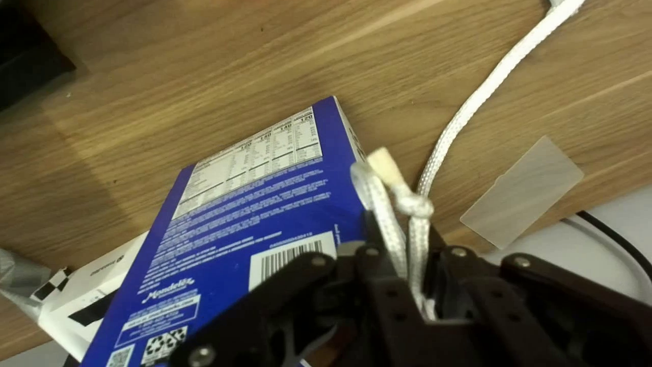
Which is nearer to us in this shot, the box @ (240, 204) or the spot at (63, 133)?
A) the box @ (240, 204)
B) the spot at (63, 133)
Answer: A) the box @ (240, 204)
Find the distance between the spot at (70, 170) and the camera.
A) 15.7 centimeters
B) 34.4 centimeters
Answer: B) 34.4 centimeters
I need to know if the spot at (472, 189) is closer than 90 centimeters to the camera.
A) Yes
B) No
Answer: A) Yes
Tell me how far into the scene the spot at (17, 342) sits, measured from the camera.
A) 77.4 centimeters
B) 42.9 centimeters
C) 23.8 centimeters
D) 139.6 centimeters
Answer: B) 42.9 centimeters
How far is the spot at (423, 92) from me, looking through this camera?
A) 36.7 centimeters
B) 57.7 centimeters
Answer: A) 36.7 centimeters
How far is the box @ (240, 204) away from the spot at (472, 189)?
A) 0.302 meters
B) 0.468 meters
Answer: A) 0.302 meters
